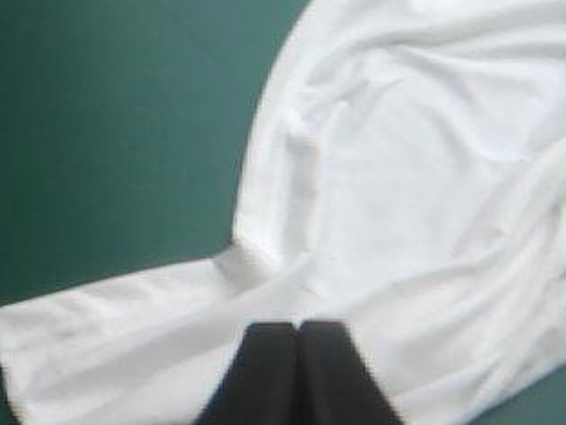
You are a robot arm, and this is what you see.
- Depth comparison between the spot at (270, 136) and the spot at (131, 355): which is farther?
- the spot at (270, 136)
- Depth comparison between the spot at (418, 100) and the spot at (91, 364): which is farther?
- the spot at (418, 100)
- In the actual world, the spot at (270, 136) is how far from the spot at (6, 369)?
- approx. 191 mm
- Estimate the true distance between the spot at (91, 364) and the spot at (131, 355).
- approx. 19 mm
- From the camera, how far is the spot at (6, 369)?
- approx. 442 mm
